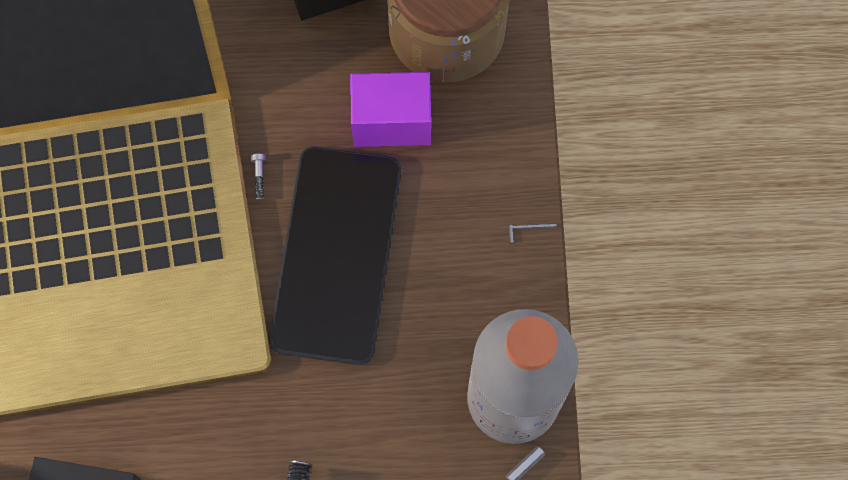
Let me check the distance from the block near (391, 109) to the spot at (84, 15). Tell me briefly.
Approximately 220mm.
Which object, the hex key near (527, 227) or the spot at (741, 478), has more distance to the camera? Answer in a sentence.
The spot at (741, 478) is more distant.
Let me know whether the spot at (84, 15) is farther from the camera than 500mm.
Yes
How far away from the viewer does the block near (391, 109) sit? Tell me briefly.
Roughly 1138mm.
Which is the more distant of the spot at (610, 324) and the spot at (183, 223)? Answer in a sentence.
My answer is the spot at (610, 324).
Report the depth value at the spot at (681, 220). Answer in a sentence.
I'd estimate 2127mm.
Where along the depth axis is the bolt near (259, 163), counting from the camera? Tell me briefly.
Looks like 1174mm.
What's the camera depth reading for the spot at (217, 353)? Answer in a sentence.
That's 1133mm.
